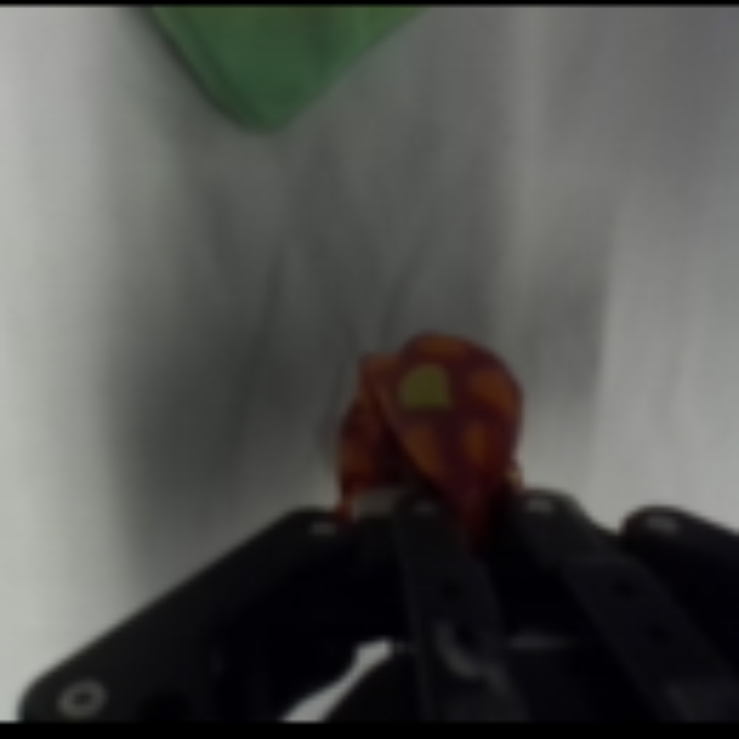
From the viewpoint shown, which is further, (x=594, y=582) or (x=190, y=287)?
(x=190, y=287)

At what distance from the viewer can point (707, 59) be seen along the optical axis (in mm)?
189

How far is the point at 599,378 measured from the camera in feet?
0.690

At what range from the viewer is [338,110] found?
17.9 cm

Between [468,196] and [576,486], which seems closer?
[468,196]

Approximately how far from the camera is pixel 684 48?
0.188m

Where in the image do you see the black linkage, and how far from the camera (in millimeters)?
[434, 611], 87 millimeters

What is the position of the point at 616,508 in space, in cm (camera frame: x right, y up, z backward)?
(7.8, -4.4, -22.3)

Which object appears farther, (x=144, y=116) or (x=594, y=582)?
(x=144, y=116)

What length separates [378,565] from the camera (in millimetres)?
111

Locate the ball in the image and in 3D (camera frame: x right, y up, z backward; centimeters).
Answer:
(434, 429), at (1.3, -1.2, -13.6)

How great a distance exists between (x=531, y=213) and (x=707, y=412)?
0.279ft

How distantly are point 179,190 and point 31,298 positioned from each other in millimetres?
50

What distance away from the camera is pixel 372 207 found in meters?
0.187

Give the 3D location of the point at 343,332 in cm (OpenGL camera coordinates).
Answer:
(-0.8, 1.1, -19.6)

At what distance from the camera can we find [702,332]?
0.211 metres

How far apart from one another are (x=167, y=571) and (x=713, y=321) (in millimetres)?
180

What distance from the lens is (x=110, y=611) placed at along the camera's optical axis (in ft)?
0.684

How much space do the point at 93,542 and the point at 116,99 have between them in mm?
126
